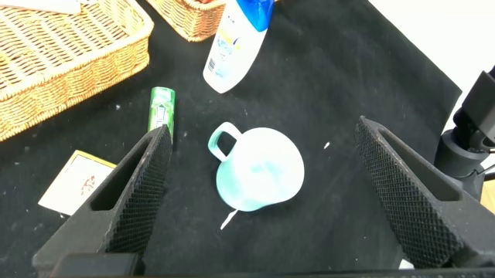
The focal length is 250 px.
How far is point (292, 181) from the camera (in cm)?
25.4
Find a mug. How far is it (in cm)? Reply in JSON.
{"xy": [260, 173], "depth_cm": 24.4}
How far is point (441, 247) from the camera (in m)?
0.070
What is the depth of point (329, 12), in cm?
58.3
